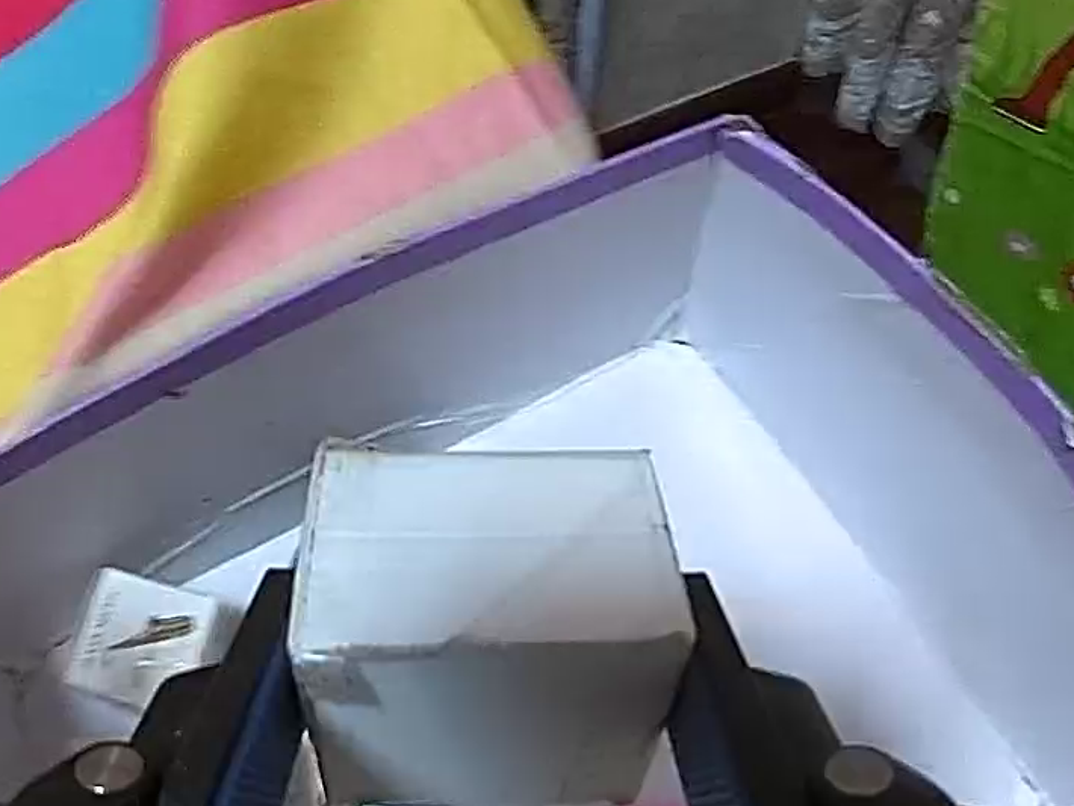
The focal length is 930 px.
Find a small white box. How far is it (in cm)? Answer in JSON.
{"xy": [486, 620], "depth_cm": 9.4}
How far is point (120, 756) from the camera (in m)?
0.074
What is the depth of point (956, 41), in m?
0.857
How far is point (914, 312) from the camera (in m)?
0.236
